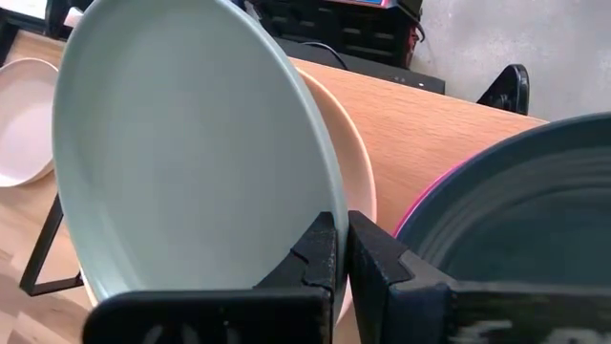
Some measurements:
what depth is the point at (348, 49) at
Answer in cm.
Its depth is about 105.9cm.
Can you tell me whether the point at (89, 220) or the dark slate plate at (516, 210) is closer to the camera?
Should be the dark slate plate at (516, 210).
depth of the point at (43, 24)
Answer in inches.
Around 17.6in.
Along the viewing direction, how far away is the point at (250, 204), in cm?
Looks like 13.0cm.
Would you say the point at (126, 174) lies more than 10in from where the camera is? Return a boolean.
false
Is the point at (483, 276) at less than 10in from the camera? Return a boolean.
true
